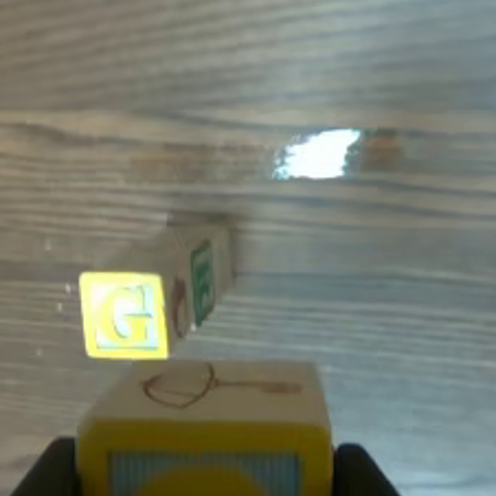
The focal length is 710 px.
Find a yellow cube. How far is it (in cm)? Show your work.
Location: (205, 455)
Endpoints: (82, 490), (330, 490)
Size in pixels = 330 − 82 = 248 px
Real size ≈ 2.9 cm
Depth = focal length × real size ÷ size in pixels = 710 × 2.9 ÷ 248 = 8.3 cm
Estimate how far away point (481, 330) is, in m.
0.30
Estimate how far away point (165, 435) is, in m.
0.08
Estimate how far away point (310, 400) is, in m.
0.09
